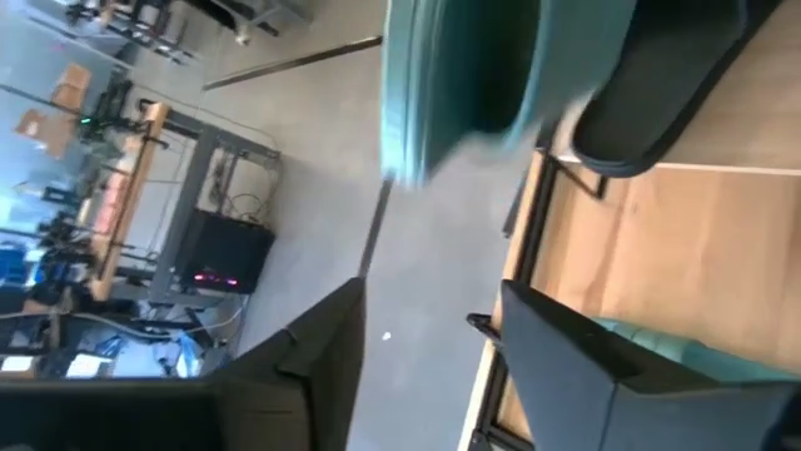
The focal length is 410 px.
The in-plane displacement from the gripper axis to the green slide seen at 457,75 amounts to 1.3 centimeters to the right and 5.8 centimeters up.
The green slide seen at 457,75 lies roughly 10.9 centimeters from the fingertips.
